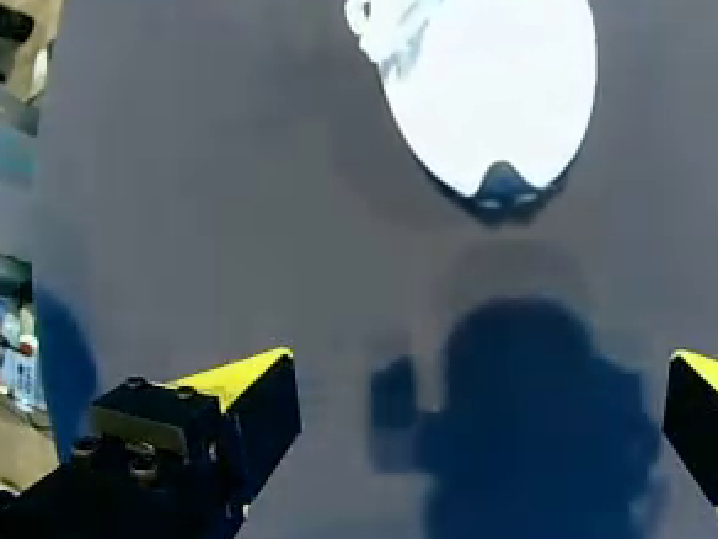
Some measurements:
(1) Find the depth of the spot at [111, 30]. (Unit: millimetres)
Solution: 325 mm
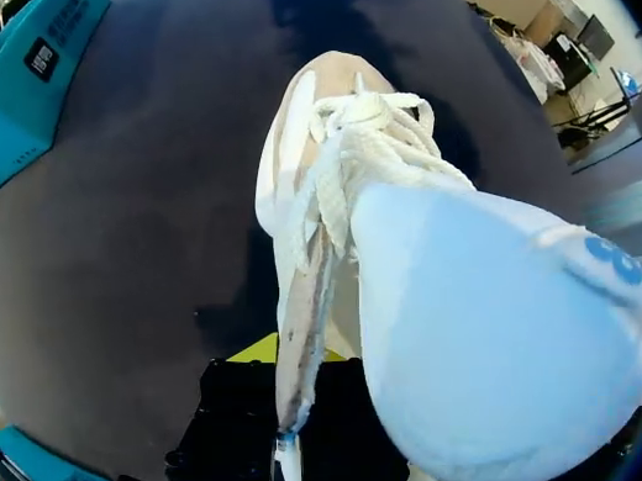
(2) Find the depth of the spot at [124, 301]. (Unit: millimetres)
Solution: 159 mm
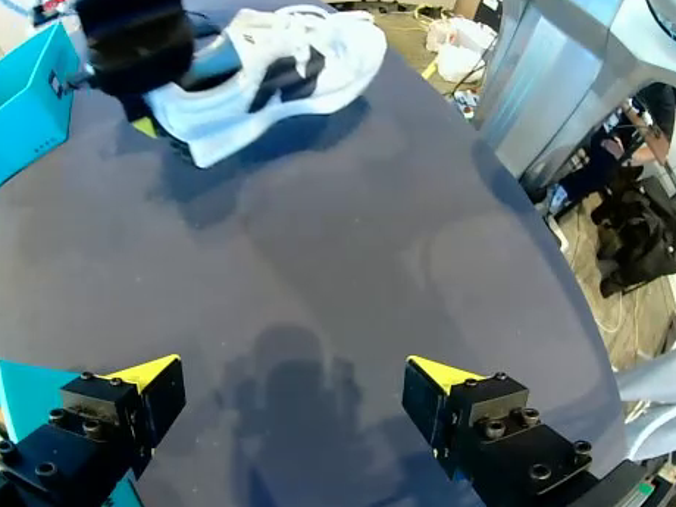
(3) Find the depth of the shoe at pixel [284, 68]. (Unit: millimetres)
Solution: 256 mm
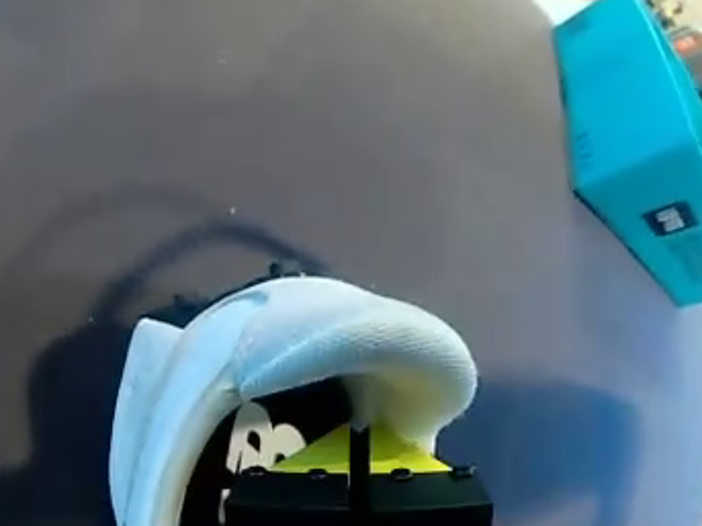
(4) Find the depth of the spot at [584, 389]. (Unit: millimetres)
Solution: 316 mm
